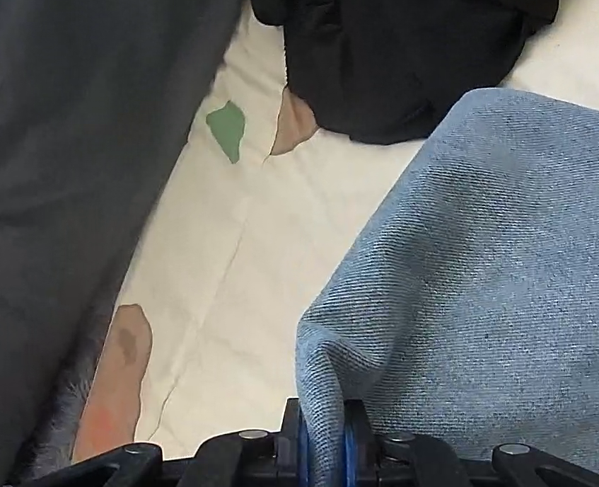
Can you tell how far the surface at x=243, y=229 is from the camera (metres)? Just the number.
0.375
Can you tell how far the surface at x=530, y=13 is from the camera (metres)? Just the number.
0.260
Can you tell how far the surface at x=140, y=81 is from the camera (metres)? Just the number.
0.388
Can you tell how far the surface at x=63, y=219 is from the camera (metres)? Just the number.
0.395
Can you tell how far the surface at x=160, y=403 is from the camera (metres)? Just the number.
0.378
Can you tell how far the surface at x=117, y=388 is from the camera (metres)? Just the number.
0.412
